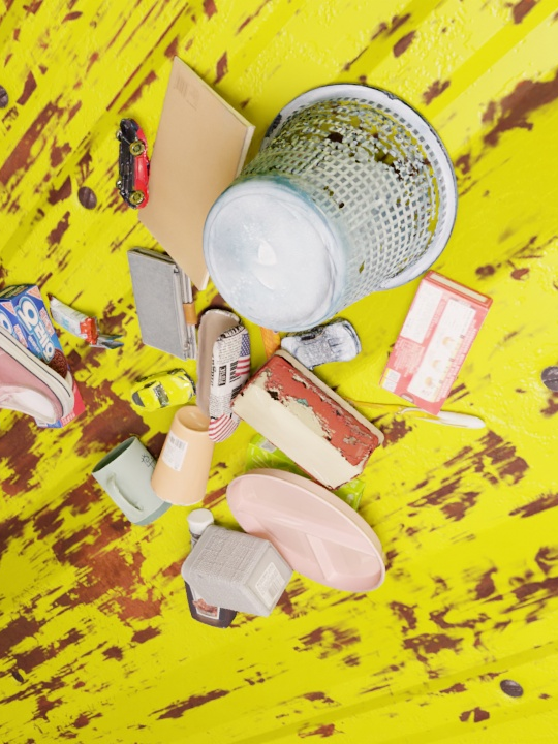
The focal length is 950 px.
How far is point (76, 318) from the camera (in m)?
1.277
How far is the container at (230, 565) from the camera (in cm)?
129.6
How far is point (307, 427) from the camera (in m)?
1.081
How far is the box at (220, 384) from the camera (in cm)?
116.9
